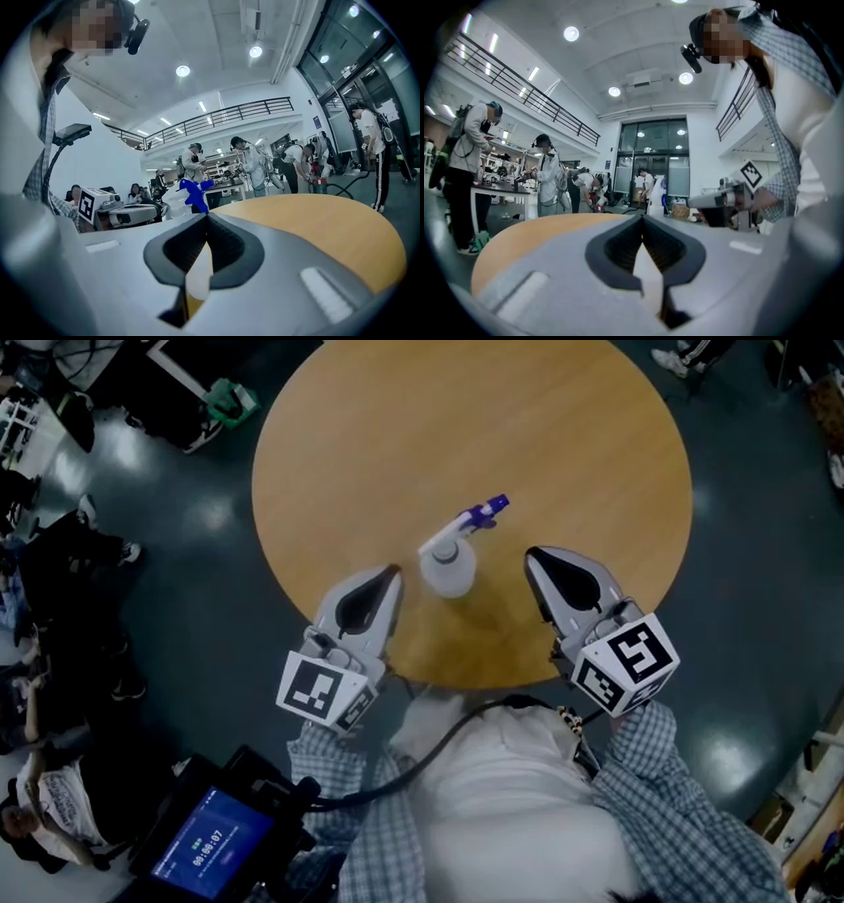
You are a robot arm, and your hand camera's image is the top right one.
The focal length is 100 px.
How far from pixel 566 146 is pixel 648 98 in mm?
3413

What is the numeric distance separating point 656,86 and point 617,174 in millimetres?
3414

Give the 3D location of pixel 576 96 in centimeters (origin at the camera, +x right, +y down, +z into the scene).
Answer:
(-209.7, -249.6, 272.3)

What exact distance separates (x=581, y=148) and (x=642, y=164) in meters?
2.208

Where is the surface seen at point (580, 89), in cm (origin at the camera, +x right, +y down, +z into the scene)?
(-191.2, -268.4, 260.1)

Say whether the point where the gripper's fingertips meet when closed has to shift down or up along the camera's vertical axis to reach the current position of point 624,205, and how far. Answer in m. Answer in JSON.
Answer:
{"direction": "down", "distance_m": 1.203}

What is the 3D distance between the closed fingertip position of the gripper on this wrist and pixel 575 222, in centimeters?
59.3

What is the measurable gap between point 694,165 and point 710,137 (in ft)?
3.771

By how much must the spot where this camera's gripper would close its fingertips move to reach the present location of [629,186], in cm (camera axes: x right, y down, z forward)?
(-23.2, 60.7, 324.9)

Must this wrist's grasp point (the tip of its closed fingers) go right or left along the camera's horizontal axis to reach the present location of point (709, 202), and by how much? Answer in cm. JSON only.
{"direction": "right", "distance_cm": 12.8}

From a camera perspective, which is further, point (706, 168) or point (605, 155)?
point (605, 155)

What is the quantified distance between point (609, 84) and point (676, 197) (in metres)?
4.527

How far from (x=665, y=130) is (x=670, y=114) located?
0.640 meters

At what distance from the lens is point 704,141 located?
280.7 centimetres

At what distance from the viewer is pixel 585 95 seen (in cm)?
289.2

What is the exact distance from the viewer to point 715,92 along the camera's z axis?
2.286m

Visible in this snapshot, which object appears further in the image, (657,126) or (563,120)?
(657,126)

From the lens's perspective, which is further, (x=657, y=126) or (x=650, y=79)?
(x=657, y=126)

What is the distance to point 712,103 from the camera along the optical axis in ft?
8.595

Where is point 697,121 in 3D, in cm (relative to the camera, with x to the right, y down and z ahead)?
(215.5, -164.7, 298.0)

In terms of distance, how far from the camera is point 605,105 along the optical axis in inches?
148.17

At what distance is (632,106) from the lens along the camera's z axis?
11.586ft

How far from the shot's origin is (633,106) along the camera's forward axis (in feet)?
11.538

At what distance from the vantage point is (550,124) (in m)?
2.004

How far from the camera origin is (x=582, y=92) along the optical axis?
8.950ft
